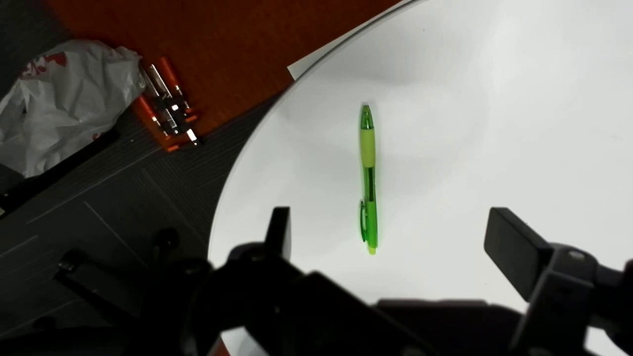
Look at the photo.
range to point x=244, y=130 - 1.086 m
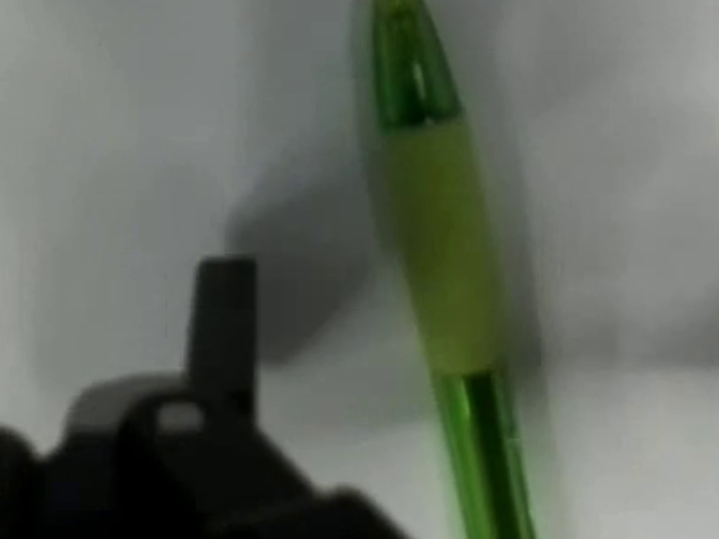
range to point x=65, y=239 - 0.165 m
